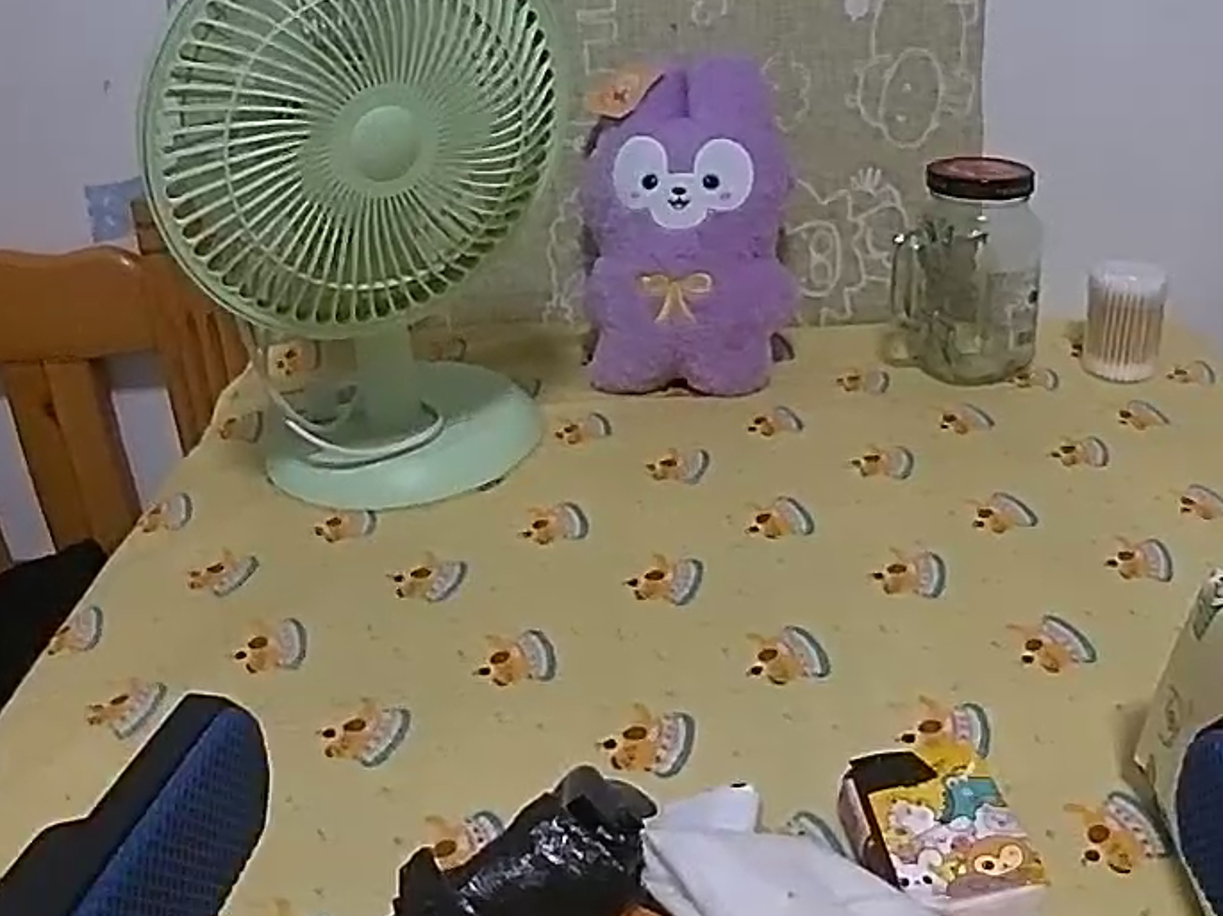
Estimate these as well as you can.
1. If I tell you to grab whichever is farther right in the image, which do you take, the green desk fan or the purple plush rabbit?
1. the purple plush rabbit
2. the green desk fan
1.
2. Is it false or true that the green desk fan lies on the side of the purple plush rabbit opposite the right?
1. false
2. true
2.
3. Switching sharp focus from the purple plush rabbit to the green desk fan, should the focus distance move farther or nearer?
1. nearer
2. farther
1.
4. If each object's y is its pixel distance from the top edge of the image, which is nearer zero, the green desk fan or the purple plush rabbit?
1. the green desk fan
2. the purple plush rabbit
1.
